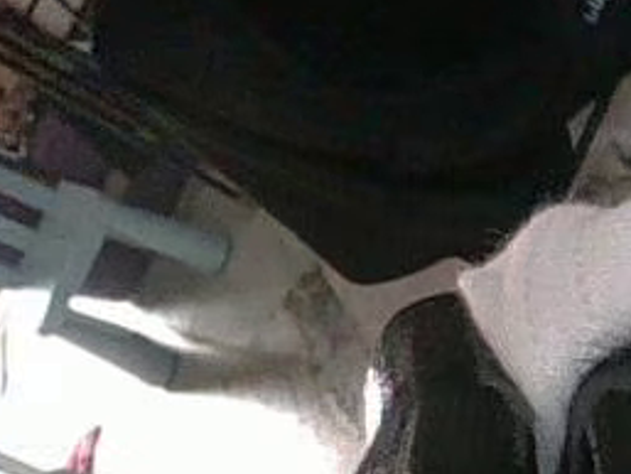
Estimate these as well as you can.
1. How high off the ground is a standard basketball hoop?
A standard basketball hoop is 10 feet, or about 3.05 metres, off the ground.
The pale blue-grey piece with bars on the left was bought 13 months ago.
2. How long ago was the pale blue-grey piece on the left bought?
It was bought 13 months ago.
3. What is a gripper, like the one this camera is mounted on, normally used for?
It is normally used for grasping and moving objects.
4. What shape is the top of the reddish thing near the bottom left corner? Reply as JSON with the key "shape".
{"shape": "pointed"}
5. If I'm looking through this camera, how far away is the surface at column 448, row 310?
It's about 8.3 centimeters away.
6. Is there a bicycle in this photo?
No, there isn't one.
